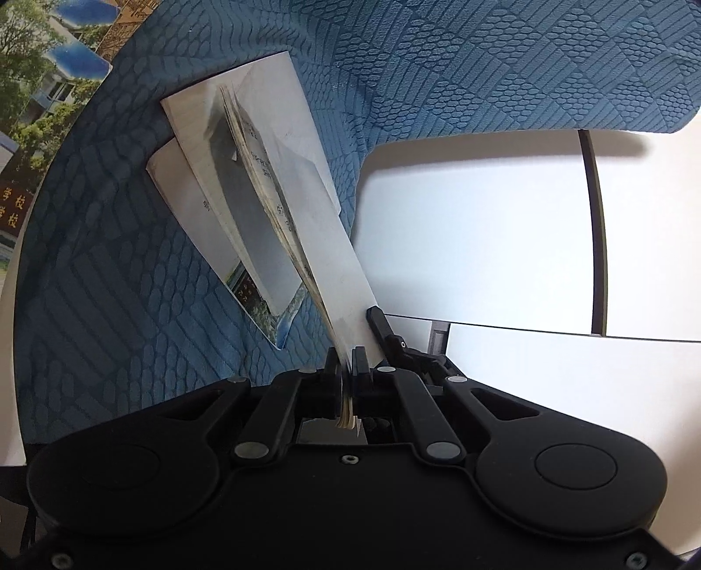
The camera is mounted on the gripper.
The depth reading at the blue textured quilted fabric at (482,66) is 28.6 centimeters.
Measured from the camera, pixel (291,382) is 9.6 centimeters away.
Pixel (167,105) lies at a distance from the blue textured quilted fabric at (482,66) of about 31.7 centimeters.
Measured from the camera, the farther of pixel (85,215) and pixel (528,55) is pixel (528,55).
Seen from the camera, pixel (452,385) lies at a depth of 9.0 centimeters.
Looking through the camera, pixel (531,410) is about 7.3 centimeters away.
